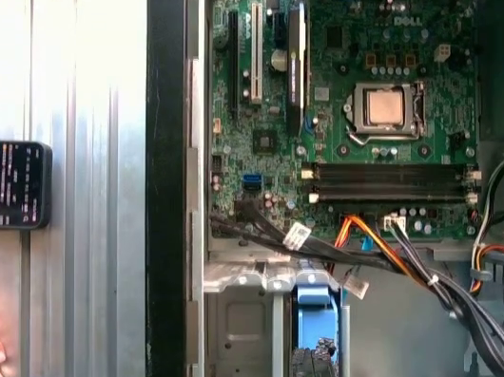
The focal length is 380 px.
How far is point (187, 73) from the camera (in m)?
0.185
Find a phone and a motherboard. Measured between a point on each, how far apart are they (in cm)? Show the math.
Phone: pixel (17, 165), depth ≈ 33.2 cm
Motherboard: pixel (344, 84), depth ≈ 34.3 cm
Offset across the image ≈ 30.3 cm
Depth offset = 34.3 - 33.2 = 1.1 cm
Distance = sqrt(offset across the image^2 + depth offset^2) = sqrt(30.3^2 + 1.1^2) = 30.3 cm
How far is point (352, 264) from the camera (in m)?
0.290
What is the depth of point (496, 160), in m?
0.357
